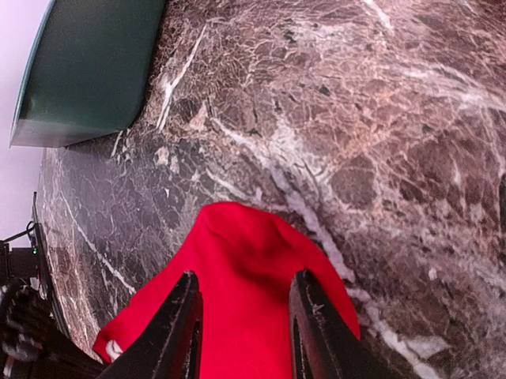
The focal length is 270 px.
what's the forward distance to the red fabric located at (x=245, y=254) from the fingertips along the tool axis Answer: Around 2.2 centimetres
